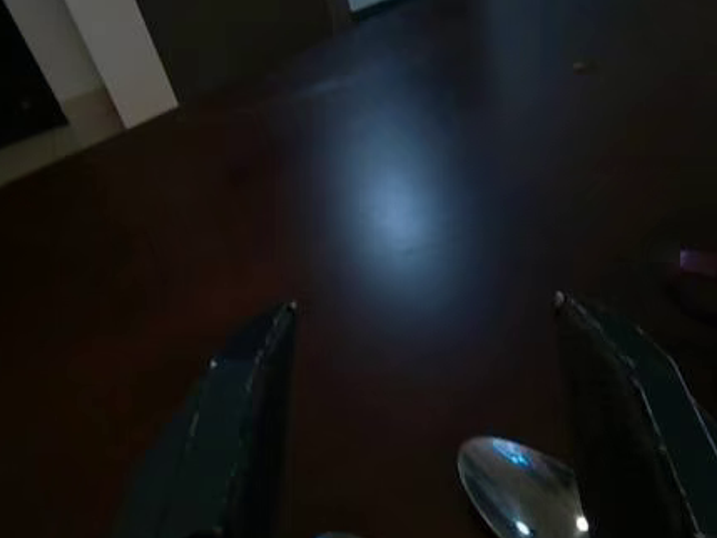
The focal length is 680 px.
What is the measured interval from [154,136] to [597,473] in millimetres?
517

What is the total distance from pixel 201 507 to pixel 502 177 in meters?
0.360

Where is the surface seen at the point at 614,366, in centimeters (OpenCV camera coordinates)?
(3.2, 1.2, 8.5)

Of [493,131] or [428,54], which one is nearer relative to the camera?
[493,131]

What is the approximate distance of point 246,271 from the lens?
1.259 feet

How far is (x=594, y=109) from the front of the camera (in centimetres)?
44.0

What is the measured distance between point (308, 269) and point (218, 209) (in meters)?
0.100

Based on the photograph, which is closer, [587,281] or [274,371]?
[274,371]

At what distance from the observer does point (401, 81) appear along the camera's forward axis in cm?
53.4

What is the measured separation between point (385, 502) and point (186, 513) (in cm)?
19.7

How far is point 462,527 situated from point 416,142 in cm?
27.8

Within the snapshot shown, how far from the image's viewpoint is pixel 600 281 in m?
0.318

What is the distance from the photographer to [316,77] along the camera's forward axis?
57.2cm

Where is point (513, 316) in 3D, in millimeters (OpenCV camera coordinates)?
(72, 22, 314)

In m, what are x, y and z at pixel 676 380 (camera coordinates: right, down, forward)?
(0.038, 0.013, 0.082)

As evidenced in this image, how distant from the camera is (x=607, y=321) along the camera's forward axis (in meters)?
0.095

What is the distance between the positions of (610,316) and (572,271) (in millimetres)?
241

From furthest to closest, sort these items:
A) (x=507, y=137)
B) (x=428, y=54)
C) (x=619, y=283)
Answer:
(x=428, y=54)
(x=507, y=137)
(x=619, y=283)

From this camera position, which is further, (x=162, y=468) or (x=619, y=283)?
(x=619, y=283)

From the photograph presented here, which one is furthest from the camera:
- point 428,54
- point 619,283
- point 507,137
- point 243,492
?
point 428,54

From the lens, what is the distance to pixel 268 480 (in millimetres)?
84

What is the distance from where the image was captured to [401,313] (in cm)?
33.3

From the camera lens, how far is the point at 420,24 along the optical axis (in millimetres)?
620
